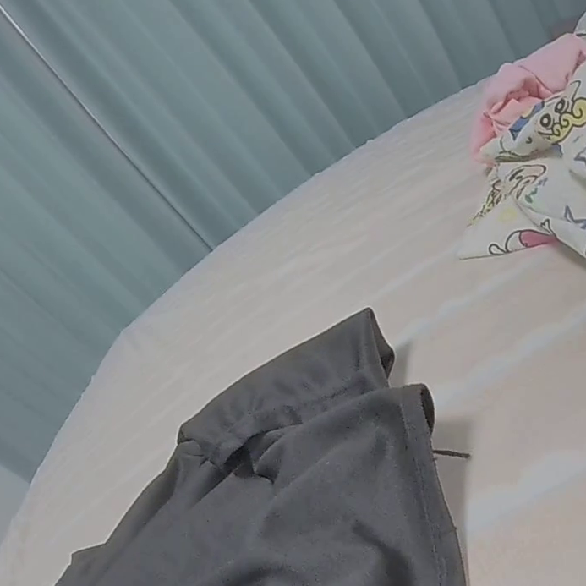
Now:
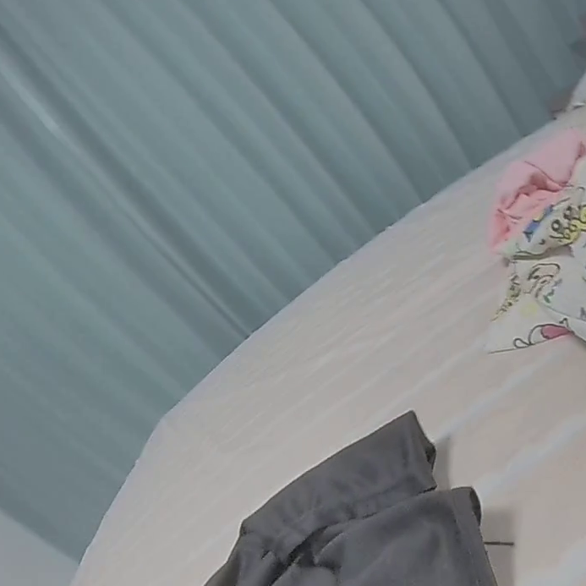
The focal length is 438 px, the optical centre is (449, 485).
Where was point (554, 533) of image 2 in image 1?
[516, 446]
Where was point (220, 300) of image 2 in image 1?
[187, 211]
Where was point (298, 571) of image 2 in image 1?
[236, 481]
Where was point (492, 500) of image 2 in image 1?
[450, 408]
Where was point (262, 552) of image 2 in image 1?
[200, 460]
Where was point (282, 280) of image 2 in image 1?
[257, 198]
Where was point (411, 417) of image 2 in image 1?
[367, 313]
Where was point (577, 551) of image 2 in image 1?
[540, 467]
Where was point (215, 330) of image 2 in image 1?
[180, 242]
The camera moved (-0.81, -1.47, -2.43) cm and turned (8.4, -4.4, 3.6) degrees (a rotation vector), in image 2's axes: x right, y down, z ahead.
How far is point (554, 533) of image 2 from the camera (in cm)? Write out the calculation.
Same point in image 1: (516, 446)
Lens distortion: small
With the camera's turn undone = (516, 446) rotated by (-8.4, 4.4, -3.6) degrees = (550, 505)
Disparity in y = 505 - 533 = -28 px
Pixels from centre = 505 - 485 = 20 px
Depth = (focal length · move down - pixels from centre · move ahead) / disparity = (438 · (-1.47) - 20 · (-2.43)) / (-28) = (-643.86 - (-48.6)) / (-28) = -595.26 / (-28) = 21.3 cm
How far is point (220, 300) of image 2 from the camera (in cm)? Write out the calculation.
Same point in image 1: (187, 211)
Lens distortion: too large to triangulate
Estimated depth ≈ 138.9 cm
